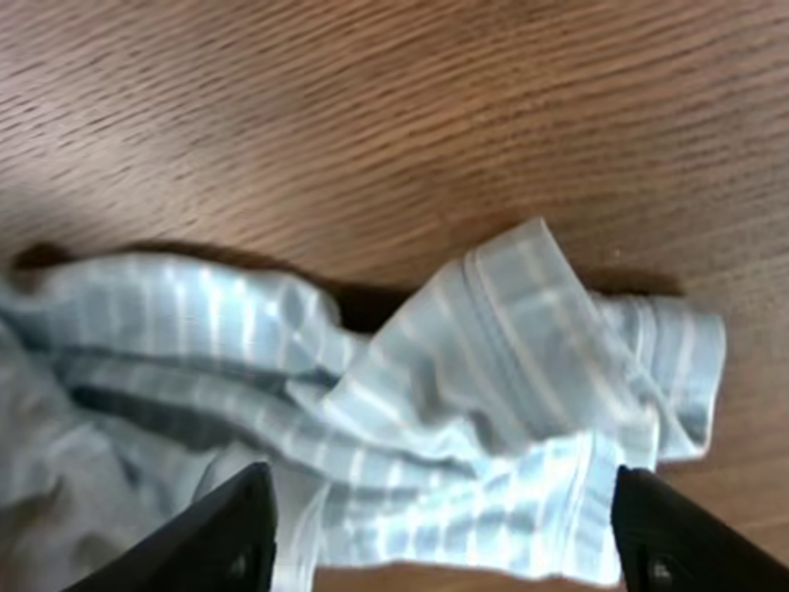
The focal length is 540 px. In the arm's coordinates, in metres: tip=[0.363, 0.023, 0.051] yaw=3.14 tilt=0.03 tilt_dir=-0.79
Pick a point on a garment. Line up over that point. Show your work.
Garment: pixel (156, 369)
Where the gripper would land: (461, 349)
Gap right in the picture: about -0.092 m
Gap up in the picture: about -0.015 m
Picture right, in the arm's axes = (cos(yaw), sin(yaw)) = (cos(3.14), sin(3.14)) = (-1.000, 0.002)
Picture up, in the arm's axes = (-sin(yaw), cos(yaw)) = (-0.002, -1.000)
Move = gap right * picture right + gap up * picture up = -0.092 * (-1.000, 0.002) + (-0.015) * (-0.002, -1.000) = (0.092, 0.015) m
Goal = tip + move = (0.363, 0.023) + (0.092, 0.015) = (0.455, 0.038) m
Length of the move = sqrt(0.092^2 + 0.015^2) = 0.093 m
Already lined up (within 0.02 m)? 0.093 >= 0.02, so no
